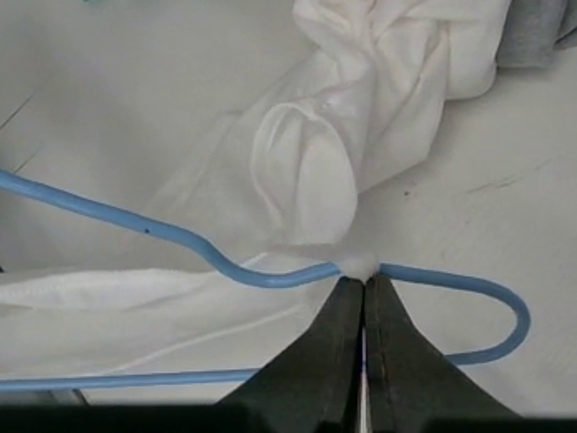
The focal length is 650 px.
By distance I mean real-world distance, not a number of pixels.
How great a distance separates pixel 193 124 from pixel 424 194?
0.15 metres

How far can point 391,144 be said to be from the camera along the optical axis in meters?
0.31

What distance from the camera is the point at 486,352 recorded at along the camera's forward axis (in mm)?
290

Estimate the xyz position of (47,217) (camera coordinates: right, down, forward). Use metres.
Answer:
(-0.149, 0.001, 0.425)

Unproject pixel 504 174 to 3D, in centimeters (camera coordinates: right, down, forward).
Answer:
(10.8, -2.1, 31.4)

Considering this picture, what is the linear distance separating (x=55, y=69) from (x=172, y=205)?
0.16m

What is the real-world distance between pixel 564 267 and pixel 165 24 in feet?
0.99

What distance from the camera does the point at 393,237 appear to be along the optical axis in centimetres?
32.7

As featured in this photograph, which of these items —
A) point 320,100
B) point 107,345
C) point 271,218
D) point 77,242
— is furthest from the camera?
point 77,242

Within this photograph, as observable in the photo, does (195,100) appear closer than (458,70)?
No

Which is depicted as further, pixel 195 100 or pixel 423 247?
pixel 195 100

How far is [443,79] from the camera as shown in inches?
12.14

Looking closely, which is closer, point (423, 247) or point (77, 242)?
point (423, 247)

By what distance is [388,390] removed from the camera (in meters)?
0.08

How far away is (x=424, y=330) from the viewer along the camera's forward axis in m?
0.30

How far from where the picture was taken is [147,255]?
38.0 centimetres

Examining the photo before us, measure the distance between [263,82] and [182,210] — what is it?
0.09 metres

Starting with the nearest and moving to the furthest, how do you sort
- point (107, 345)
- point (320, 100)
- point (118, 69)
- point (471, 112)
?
point (107, 345) < point (320, 100) < point (471, 112) < point (118, 69)

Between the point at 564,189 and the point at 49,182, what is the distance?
31.4 centimetres

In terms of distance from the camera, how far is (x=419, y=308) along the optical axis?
309mm

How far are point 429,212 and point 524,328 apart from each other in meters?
0.07

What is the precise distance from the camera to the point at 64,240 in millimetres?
413

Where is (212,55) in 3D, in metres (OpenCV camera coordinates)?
(-0.047, -0.101, 0.418)
